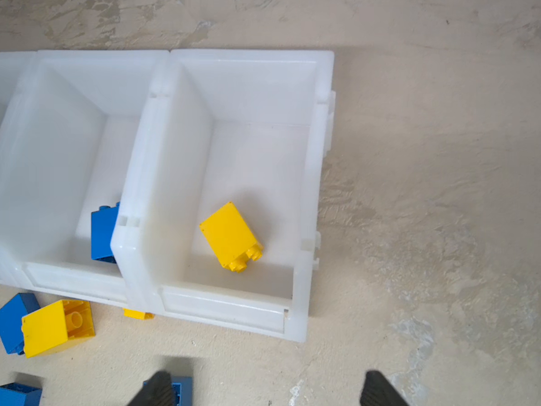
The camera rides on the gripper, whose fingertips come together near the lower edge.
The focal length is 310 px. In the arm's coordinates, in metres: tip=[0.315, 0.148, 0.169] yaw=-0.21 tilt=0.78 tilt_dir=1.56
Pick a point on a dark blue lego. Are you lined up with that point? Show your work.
Dark blue lego: pixel (15, 398)
Going straight down, the gripper lands at: (302, 347)
Gap right in the image ≈ -0.238 m
Gap up in the image ≈ -0.039 m
Image right, in the arm's axes = (cos(yaw), sin(yaw)) = (cos(-0.21), sin(-0.21)) = (0.978, -0.208)
Image up, in the arm's axes = (-sin(yaw), cos(yaw)) = (0.208, 0.978)
Move = gap right * image right + gap up * image up = -0.238 * (0.978, -0.208) + (-0.039) * (0.208, 0.978) = (-0.241, 0.011) m
Target = tip + move = (0.315, 0.148) + (-0.241, 0.011) = (0.074, 0.159) m
Distance to move = sqrt((-0.241)^2 + 0.011^2) = 0.241 m
Lined up (within 0.02 m)? 0.241 >= 0.02, so no
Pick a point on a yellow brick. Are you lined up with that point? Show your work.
Yellow brick: pixel (228, 234)
Going straight down, the gripper lands at: (302, 347)
Gap right in the image ≈ -0.050 m
Gap up in the image ≈ 0.077 m
Image right, in the arm's axes = (cos(yaw), sin(yaw)) = (cos(-0.21), sin(-0.21)) = (0.978, -0.208)
Image up, in the arm's axes = (-sin(yaw), cos(yaw)) = (0.208, 0.978)
Move = gap right * image right + gap up * image up = -0.050 * (0.978, -0.208) + 0.077 * (0.208, 0.978) = (-0.033, 0.086) m
Target = tip + move = (0.315, 0.148) + (-0.033, 0.086) = (0.282, 0.234) m
Distance to move = sqrt((-0.033)^2 + 0.086^2) = 0.092 m
Lined up (within 0.02 m)? 0.092 >= 0.02, so no
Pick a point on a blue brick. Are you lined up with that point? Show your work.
Blue brick: pixel (103, 218)
Going straight down, the gripper lands at: (302, 347)
Gap right in the image ≈ -0.157 m
Gap up in the image ≈ 0.095 m
Image right, in the arm's axes = (cos(yaw), sin(yaw)) = (cos(-0.21), sin(-0.21)) = (0.978, -0.208)
Image up, in the arm's axes = (-sin(yaw), cos(yaw)) = (0.208, 0.978)
Move = gap right * image right + gap up * image up = -0.157 * (0.978, -0.208) + 0.095 * (0.208, 0.978) = (-0.134, 0.126) m
Target = tip + move = (0.315, 0.148) + (-0.134, 0.126) = (0.181, 0.274) m
Distance to move = sqrt((-0.134)^2 + 0.126^2) = 0.184 m
Lined up (within 0.02 m)? 0.184 >= 0.02, so no
